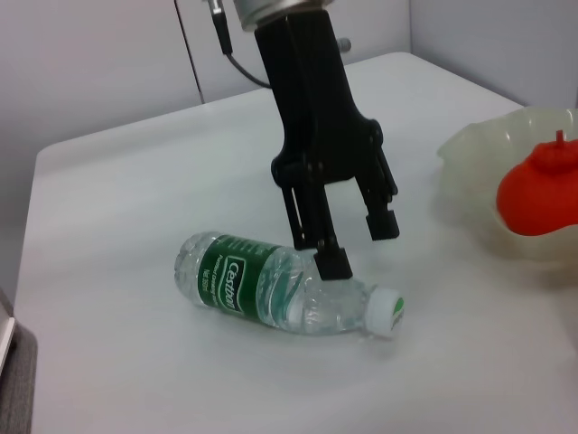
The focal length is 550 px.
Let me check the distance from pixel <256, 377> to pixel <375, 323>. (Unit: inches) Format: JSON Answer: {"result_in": 3.6}
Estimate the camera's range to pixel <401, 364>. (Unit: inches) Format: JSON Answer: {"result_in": 14.7}
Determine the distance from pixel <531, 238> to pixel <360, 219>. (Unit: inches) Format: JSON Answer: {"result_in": 6.6}
